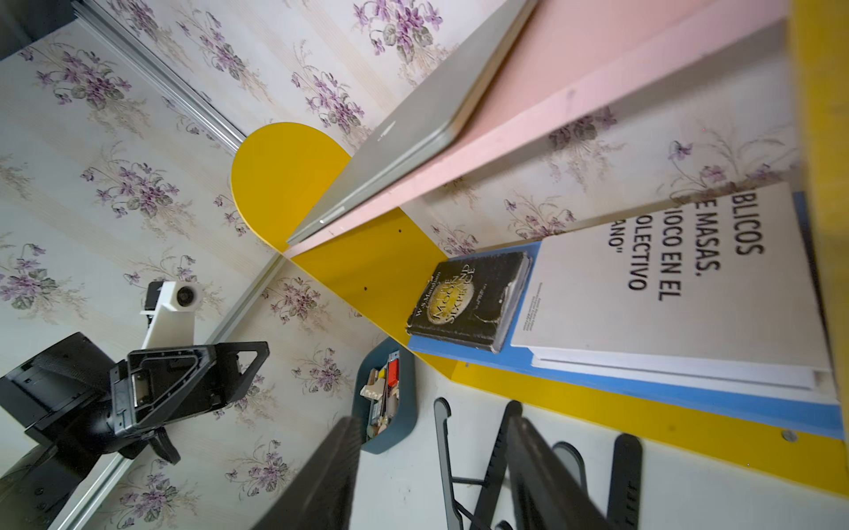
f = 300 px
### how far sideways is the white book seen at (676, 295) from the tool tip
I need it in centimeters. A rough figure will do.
The lateral move that lines the hand up with the white book seen at (676, 295) is 21cm right.

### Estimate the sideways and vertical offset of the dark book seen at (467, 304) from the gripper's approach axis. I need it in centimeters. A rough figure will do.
The in-plane displacement from the gripper axis to the dark book seen at (467, 304) amounts to 6cm right and 18cm down.

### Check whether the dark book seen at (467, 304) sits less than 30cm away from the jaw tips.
no

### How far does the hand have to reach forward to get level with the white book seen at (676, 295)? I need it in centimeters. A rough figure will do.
The approach-axis offset between the TCP and the white book seen at (676, 295) is 15cm.

